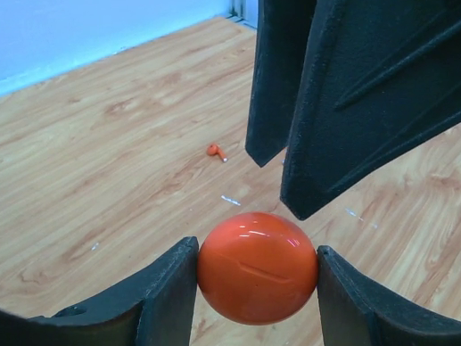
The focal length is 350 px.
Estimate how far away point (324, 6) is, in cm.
8.7
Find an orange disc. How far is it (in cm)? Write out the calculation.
Position in the image: (257, 270)
Opposite edges: (197, 268), (317, 268)
Size in the image = 317 − 197 = 120 px
Real size ≈ 4.6 cm
Distance from the camera = focal length × real size ÷ size in the image = 350 × 4.6 ÷ 120 = 13.4 cm
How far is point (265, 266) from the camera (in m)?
0.13
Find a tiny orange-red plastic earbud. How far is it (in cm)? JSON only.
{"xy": [213, 150], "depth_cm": 46.7}
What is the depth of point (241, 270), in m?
0.13
